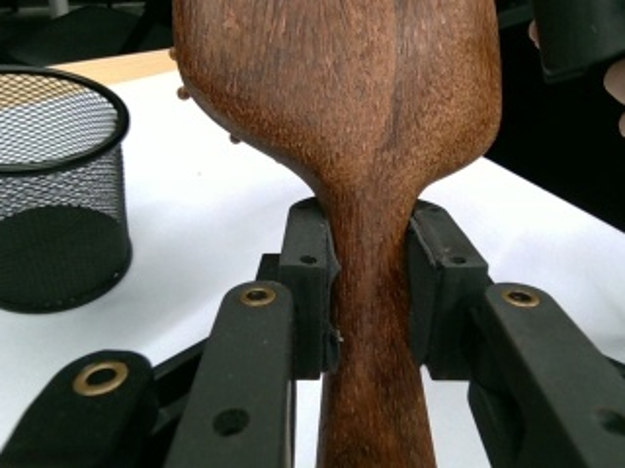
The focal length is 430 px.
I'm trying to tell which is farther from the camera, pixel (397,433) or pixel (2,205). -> pixel (2,205)
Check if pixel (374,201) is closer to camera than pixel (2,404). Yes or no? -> yes
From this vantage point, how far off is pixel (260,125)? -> 3.5 in
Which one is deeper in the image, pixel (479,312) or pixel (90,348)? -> pixel (90,348)
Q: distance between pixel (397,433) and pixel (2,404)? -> 7.9 in
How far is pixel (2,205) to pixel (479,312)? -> 7.7 in
